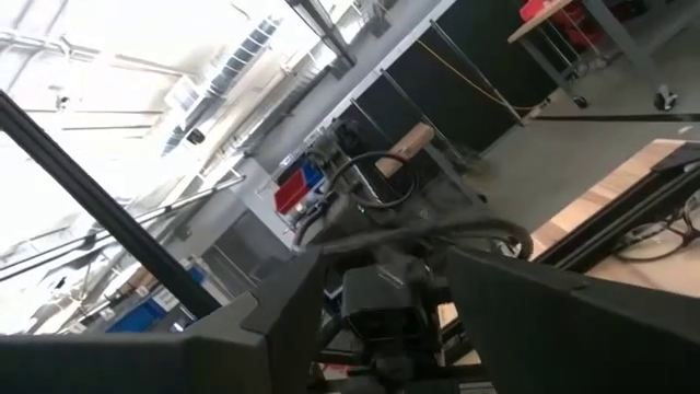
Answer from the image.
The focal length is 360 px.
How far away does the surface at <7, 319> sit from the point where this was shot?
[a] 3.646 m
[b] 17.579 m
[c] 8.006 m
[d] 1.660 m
[a] 3.646 m
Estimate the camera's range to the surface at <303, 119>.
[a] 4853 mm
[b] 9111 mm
[a] 4853 mm
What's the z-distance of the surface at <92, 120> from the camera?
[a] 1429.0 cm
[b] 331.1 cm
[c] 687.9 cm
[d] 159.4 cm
[b] 331.1 cm
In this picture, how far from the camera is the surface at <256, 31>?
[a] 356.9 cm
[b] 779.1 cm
[a] 356.9 cm
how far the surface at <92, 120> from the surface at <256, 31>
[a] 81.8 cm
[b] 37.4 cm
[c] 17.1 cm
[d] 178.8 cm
[d] 178.8 cm
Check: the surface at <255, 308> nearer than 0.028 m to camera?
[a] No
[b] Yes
[a] No
